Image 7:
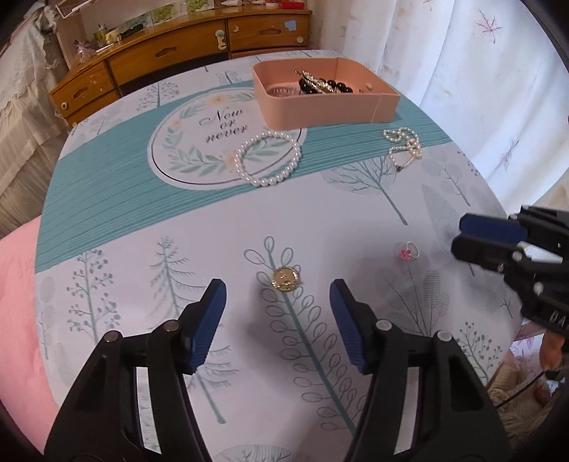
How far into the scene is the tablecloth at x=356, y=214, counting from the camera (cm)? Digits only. 19.1
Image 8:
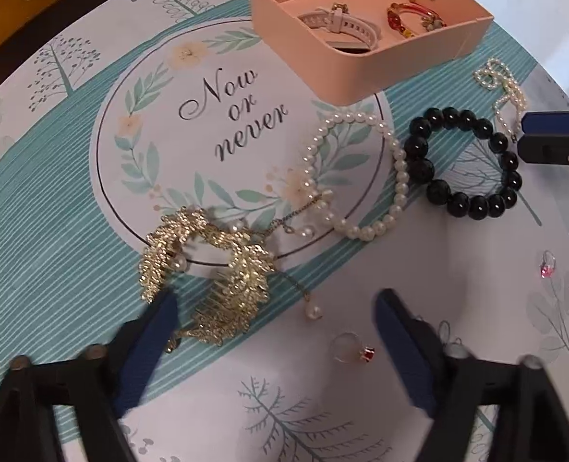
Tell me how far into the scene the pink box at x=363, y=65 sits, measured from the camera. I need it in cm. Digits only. 13.9
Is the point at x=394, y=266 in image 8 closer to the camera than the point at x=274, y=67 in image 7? Yep.
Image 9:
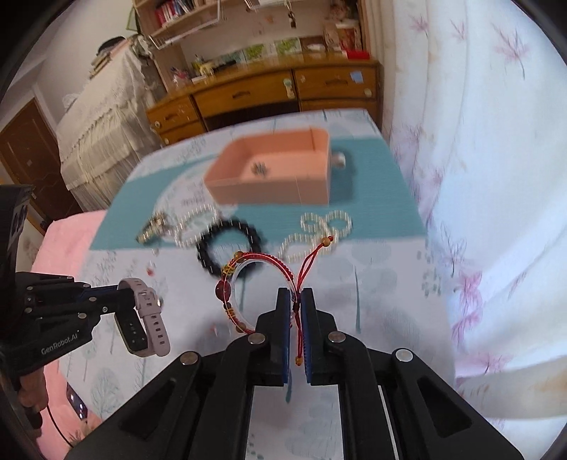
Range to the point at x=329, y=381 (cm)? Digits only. 6.7
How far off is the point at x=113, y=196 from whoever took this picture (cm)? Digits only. 129.7
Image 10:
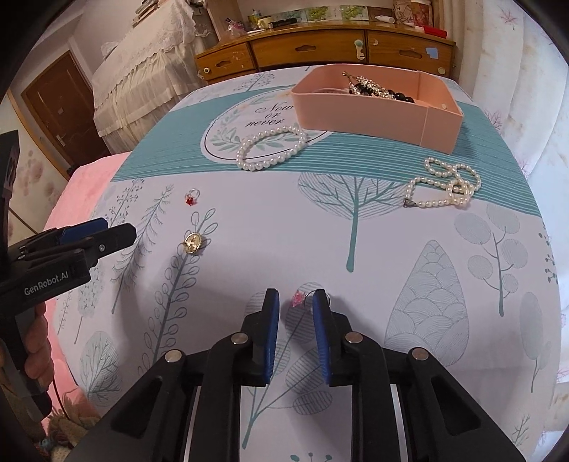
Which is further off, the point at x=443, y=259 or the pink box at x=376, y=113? pink box at x=376, y=113
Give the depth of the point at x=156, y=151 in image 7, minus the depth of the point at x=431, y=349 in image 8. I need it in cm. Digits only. 15.7
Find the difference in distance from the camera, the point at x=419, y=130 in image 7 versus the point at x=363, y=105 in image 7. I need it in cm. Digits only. 3.5
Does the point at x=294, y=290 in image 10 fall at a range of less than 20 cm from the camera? Yep.
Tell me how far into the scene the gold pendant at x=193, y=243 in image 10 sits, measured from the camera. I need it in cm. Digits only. 17.3
